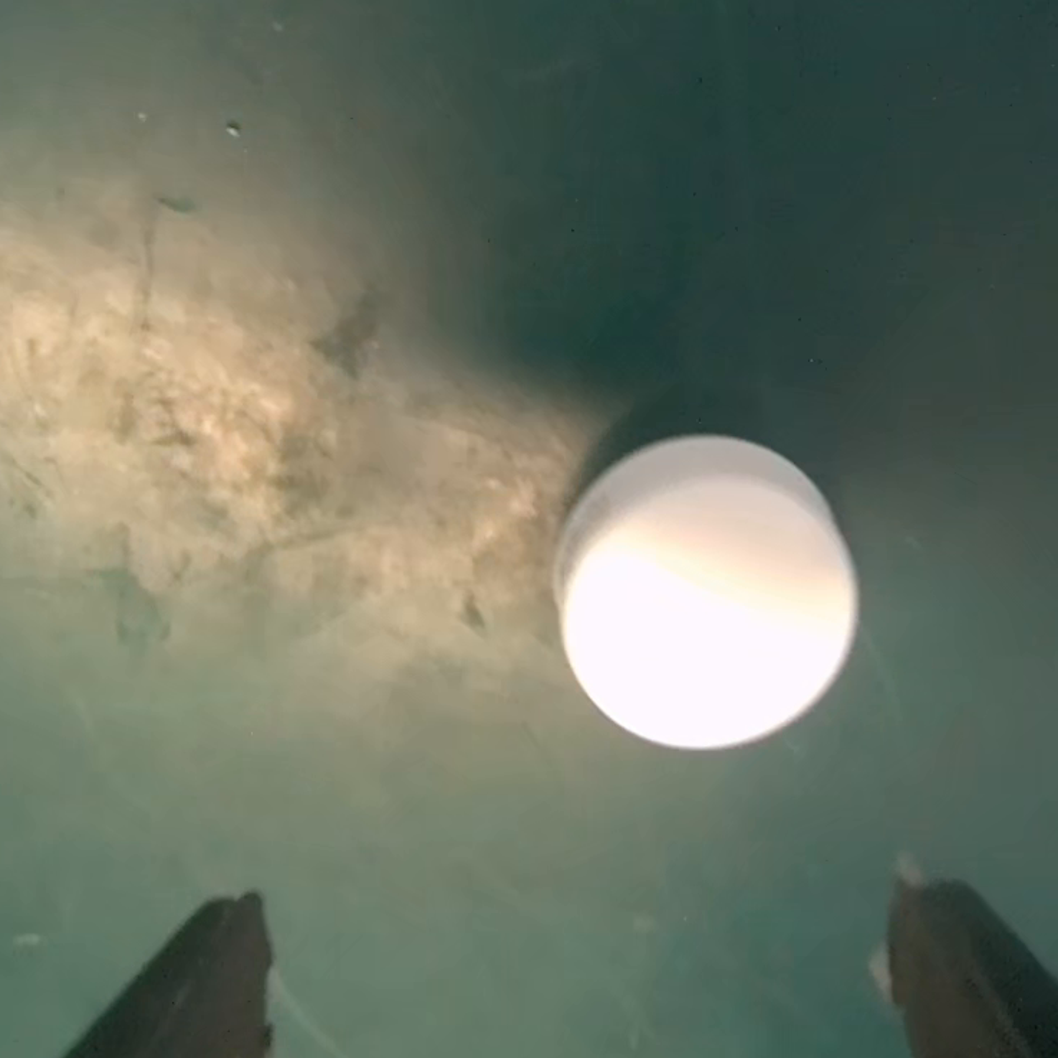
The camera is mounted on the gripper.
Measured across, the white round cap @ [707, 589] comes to 3.9 centimeters.
